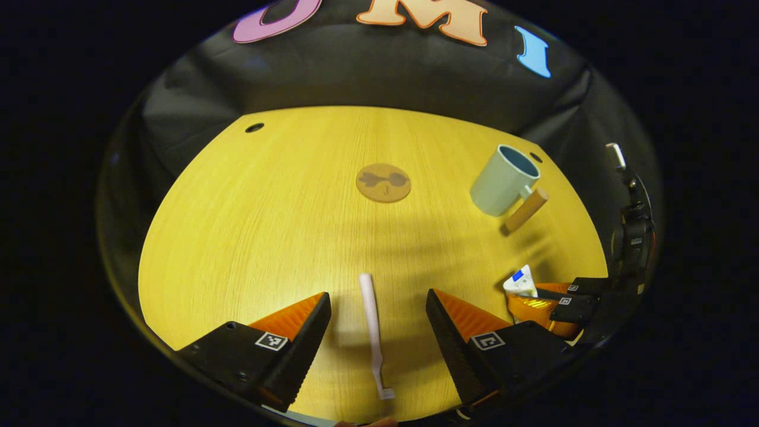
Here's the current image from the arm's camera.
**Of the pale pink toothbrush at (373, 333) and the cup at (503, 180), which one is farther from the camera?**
cup

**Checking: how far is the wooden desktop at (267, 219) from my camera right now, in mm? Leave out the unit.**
227

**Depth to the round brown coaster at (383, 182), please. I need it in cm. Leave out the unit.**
28

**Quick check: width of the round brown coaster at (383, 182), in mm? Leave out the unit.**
82

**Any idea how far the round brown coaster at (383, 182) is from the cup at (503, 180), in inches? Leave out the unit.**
7

